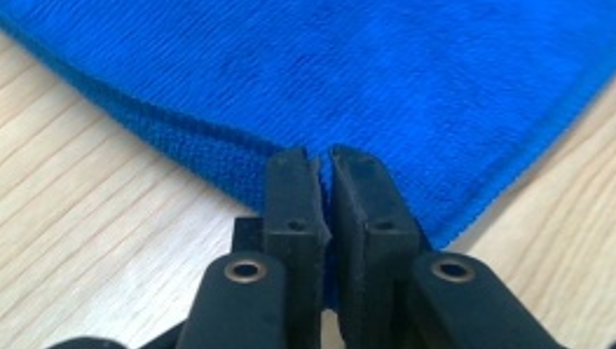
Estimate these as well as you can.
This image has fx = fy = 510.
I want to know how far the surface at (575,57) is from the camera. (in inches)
5.4 in
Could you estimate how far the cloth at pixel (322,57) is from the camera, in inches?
5.3 in
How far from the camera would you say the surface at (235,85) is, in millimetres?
127 mm
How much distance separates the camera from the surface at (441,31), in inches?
5.5 in
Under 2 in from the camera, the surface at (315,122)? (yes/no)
no
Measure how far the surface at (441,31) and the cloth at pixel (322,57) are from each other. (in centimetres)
3.4 cm
